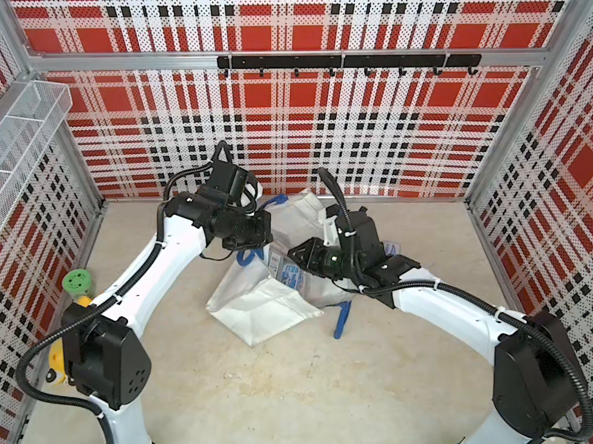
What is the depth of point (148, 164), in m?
1.188
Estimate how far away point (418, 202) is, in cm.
126.8
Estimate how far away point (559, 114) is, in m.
0.908
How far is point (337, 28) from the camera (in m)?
0.876
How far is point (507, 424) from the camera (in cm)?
49.8
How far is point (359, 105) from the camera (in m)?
1.035
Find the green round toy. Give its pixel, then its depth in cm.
(77, 281), 99.5 cm
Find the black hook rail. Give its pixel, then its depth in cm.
(296, 62), 89.0 cm
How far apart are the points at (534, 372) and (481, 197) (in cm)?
88.9
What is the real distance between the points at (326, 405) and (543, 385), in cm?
48.1
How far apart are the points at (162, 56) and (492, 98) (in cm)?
82.1
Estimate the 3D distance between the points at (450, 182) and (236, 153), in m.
0.667
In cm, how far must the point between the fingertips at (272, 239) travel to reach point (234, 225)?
16.3
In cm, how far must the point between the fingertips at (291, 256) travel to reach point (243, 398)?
32.5
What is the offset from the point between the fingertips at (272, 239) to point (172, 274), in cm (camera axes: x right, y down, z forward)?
-14.1, 4.7, -29.2
